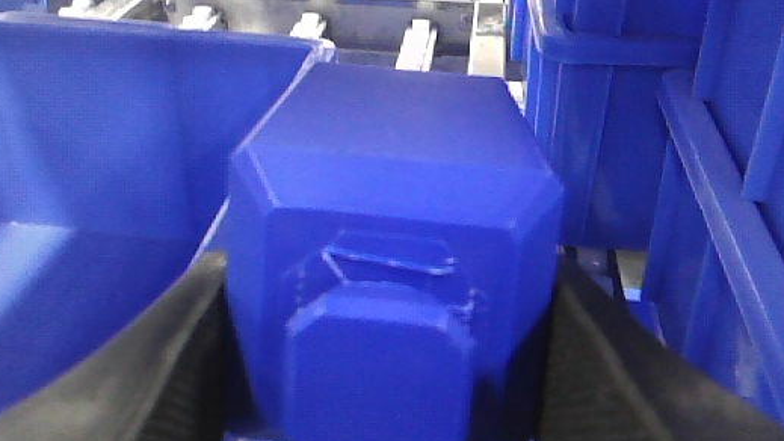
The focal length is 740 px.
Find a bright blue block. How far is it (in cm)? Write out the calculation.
Location: (392, 183)
Opposite edges: (228, 258), (555, 281)
Size in the image = sqrt((555 - 228)^2 + (281 - 258)^2) = 328 px
Actual size ≈ 4.4 cm
Depth = focal length * actual size / size in the image = 740 * 4.4 / 328 = 9.9 cm
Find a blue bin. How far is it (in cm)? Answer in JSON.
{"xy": [71, 160], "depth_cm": 53.9}
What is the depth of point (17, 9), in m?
0.903
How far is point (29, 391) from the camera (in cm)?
42.7
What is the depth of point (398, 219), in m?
0.090
